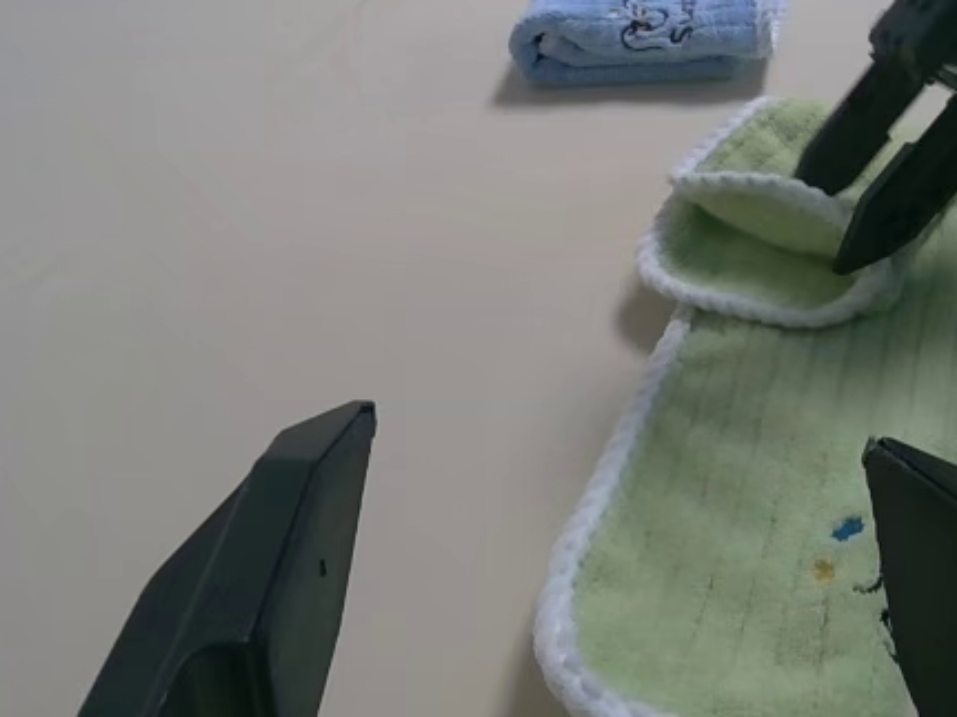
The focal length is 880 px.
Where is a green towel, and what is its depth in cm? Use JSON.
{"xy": [713, 627], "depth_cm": 25.6}
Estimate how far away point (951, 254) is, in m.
0.359
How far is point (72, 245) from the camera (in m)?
0.450
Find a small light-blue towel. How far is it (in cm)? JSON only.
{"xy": [629, 5], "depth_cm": 46.6}
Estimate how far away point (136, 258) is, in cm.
43.5
